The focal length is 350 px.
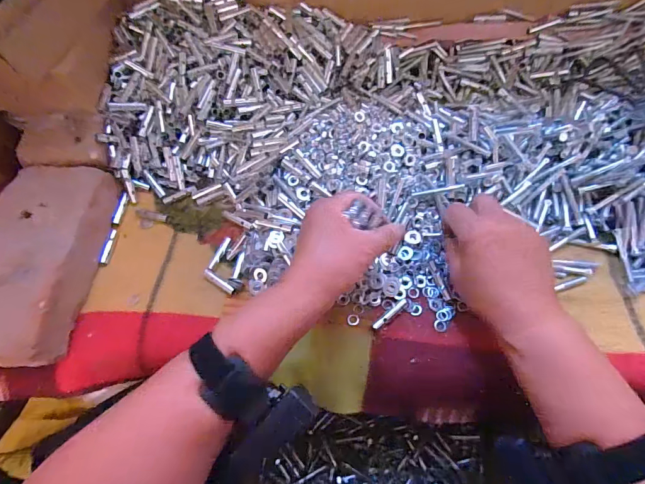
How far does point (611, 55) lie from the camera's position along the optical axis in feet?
1.539

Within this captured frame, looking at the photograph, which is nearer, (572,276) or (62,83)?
(572,276)

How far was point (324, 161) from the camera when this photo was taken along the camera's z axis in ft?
1.383

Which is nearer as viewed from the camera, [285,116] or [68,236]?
[68,236]

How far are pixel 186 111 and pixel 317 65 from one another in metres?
0.196

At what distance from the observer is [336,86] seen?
497mm

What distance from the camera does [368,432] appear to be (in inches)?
21.29

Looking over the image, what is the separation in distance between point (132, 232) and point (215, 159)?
0.142 metres

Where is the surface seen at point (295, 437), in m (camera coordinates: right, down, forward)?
(-0.044, 0.311, 0.561)

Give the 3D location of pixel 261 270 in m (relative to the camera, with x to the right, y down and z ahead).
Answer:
(-0.070, 0.033, 0.404)

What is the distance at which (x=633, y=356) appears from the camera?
1.102 feet

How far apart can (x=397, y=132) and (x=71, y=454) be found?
423 mm

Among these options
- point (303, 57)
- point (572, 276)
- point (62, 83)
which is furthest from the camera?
point (303, 57)

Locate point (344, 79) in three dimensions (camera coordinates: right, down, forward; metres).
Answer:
(0.031, -0.228, 0.496)

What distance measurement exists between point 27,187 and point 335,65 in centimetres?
42.0

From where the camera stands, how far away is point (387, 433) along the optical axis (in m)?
0.536

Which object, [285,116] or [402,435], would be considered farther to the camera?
[402,435]

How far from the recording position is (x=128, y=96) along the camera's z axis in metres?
0.469

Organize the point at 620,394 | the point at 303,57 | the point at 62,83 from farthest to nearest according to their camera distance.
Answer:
the point at 303,57
the point at 62,83
the point at 620,394

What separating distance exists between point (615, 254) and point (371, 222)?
0.275 metres

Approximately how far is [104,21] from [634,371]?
2.363 ft

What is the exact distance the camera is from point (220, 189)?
18.22 inches

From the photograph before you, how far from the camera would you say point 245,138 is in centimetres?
44.5
